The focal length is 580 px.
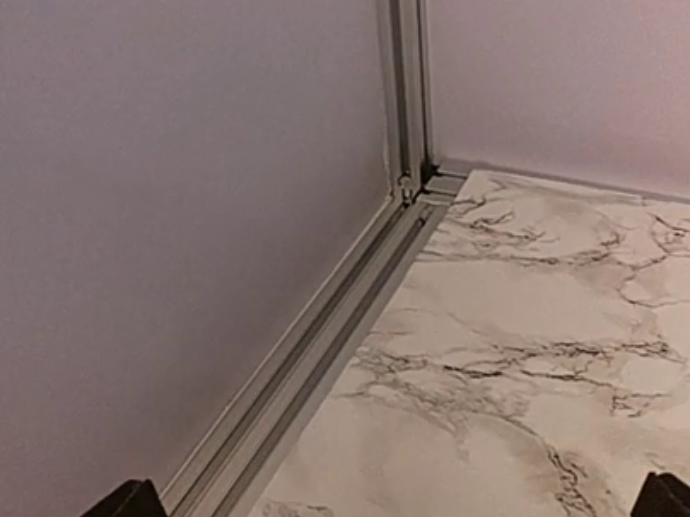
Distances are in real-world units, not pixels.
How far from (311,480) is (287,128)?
0.205 meters

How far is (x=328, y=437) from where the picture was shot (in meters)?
0.272

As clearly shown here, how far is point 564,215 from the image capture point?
1.281 feet

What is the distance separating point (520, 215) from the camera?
0.397m

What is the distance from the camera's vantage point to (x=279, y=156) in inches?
13.52

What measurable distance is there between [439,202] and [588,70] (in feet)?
0.510

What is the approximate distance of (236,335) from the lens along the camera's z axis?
336mm

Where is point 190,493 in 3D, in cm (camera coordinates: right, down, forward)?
(-7.6, 11.5, 25.9)

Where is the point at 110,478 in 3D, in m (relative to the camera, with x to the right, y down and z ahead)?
(-0.116, 0.109, 0.256)

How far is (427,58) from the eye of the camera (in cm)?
45.3

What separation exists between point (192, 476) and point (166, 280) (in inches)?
3.89

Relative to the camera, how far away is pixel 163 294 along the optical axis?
275 mm

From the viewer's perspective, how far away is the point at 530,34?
0.403 metres

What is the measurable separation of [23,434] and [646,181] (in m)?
0.455

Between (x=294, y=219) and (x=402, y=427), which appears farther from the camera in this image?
(x=294, y=219)

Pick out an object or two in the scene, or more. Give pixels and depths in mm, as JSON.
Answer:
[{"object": "metal rail", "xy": [299, 381], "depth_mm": 309}]

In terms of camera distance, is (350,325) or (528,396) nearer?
(528,396)

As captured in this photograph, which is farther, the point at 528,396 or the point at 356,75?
the point at 356,75
